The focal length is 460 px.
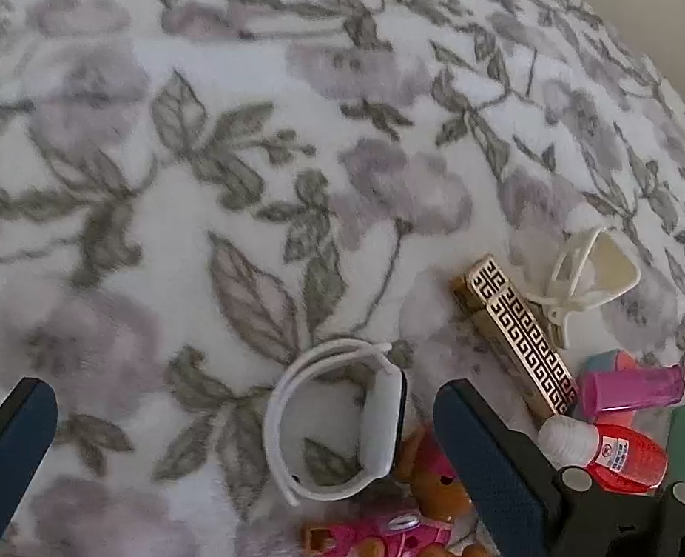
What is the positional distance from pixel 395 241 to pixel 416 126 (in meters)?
0.07

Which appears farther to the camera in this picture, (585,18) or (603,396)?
(585,18)

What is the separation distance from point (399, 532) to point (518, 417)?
0.08 m

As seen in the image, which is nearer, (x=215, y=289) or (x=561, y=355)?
(x=215, y=289)

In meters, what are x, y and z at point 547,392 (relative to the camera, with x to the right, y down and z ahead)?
(0.093, 0.050, 0.184)

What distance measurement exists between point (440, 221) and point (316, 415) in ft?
0.34

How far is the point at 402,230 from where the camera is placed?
203 mm

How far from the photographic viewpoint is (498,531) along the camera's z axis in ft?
0.27

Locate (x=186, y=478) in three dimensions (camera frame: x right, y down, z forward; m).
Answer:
(-0.054, 0.074, 0.149)

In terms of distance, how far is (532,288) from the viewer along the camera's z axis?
0.704 ft

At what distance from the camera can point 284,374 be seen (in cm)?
16.7

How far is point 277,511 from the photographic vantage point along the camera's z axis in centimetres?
15.5

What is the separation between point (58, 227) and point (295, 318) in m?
0.11

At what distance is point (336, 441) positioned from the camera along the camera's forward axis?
0.17m

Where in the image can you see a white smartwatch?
[345,430]

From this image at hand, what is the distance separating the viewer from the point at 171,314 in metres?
0.17

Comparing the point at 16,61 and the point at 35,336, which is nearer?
the point at 35,336

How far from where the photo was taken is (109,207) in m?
0.17
